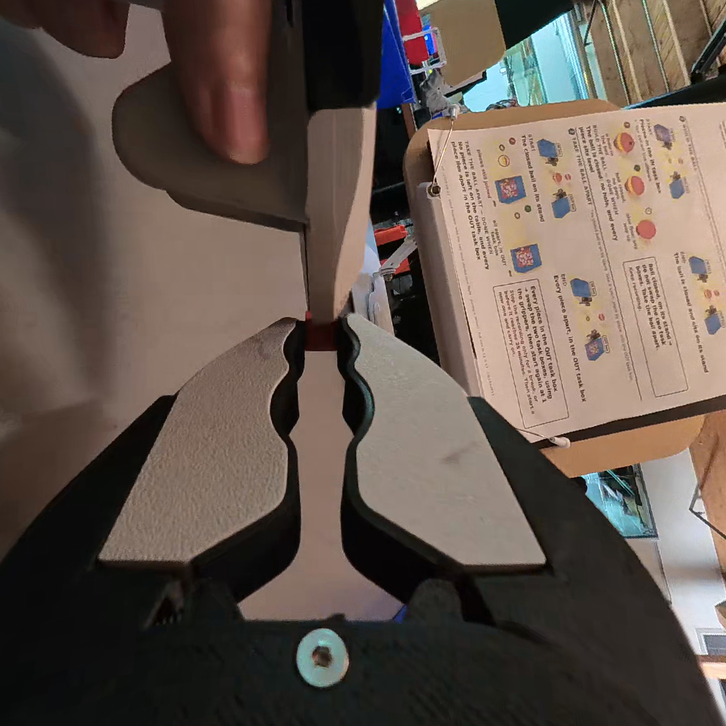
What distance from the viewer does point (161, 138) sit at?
95 millimetres

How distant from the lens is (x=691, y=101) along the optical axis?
28.40 inches

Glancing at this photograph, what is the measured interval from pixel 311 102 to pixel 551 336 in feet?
1.204

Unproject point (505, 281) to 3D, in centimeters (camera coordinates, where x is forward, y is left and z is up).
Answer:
(40.3, -12.4, 7.4)

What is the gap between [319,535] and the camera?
0.284 metres

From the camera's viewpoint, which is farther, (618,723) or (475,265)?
(475,265)

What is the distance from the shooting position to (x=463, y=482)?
78 millimetres

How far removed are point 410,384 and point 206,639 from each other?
0.208ft

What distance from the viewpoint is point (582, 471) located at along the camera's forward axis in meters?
0.414

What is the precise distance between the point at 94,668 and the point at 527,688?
47 mm

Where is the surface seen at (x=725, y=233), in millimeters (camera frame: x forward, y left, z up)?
(465, -351, 129)

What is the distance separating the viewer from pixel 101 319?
15.1 centimetres

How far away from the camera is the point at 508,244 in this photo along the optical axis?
1.332 ft

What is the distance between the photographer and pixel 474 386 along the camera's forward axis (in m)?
0.376

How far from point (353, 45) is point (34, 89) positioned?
0.127 m

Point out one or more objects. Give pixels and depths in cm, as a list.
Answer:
- printed sheet (622, 256): 43.1 cm
